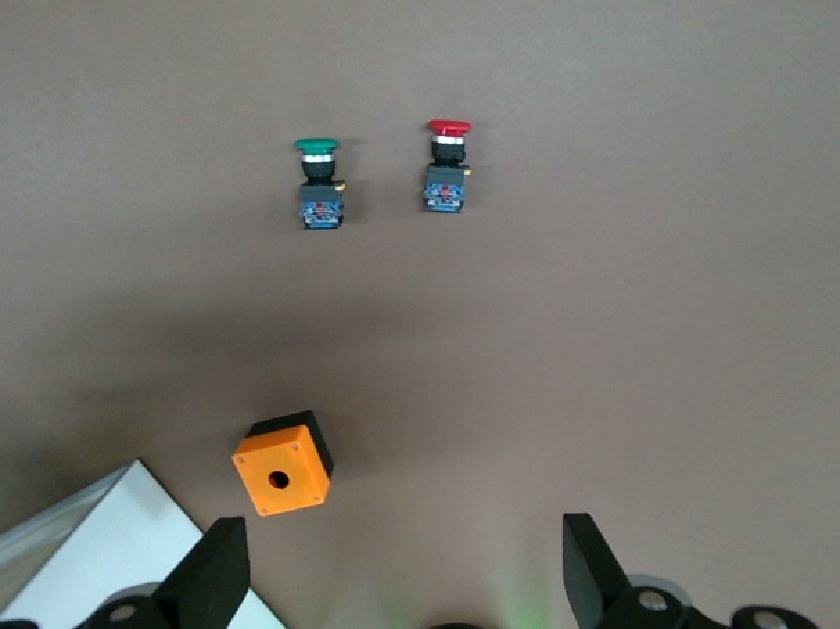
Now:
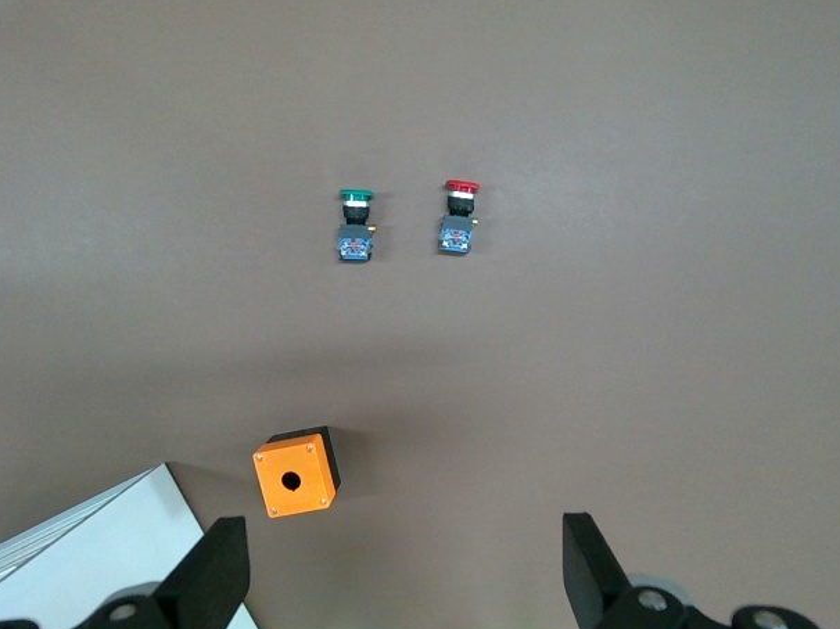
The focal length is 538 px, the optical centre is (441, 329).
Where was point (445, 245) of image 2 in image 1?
[432, 204]
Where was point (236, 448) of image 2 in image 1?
[214, 437]
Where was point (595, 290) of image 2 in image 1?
[613, 244]
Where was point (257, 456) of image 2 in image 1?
[237, 457]
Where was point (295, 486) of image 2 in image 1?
[285, 485]
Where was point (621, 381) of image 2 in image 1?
[641, 345]
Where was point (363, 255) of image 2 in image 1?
[333, 221]
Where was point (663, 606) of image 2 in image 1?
on the gripper
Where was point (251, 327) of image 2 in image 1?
[211, 310]
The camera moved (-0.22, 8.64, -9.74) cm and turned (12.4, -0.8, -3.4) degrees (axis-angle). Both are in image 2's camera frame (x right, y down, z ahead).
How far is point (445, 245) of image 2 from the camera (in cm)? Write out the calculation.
Match in image 1: (432, 204)
Lens distortion: small
With the camera's turn undone = (432, 204) rotated by (-12.4, 0.8, 3.4) degrees = (444, 322)
Parallax in y = 322 - 245 = 77 px
Pixels from centre = 322 - 329 = -7 px
Depth = (focal length * move down - pixels from centre * move ahead) / parallax = (538 * 8.64 - (-7) * (-9.74)) / 77 = (4648.32 - 68.18) / 77 = 4580.14 / 77 = 59.5 cm
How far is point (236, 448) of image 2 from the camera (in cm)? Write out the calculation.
Match in image 1: (214, 437)
Lens distortion: small
With the camera's turn undone = (214, 437) rotated by (-12.4, 0.8, 3.4) degrees = (198, 550)
Parallax in y = 550 - 448 = 102 px
Pixels from centre = 550 - 329 = 221 px
Depth = (focal length * move down - pixels from centre * move ahead) / parallax = (538 * 8.64 - 221 * (-9.74)) / 102 = (4648.32 - (-2152.54)) / 102 = 6800.86 / 102 = 66.7 cm
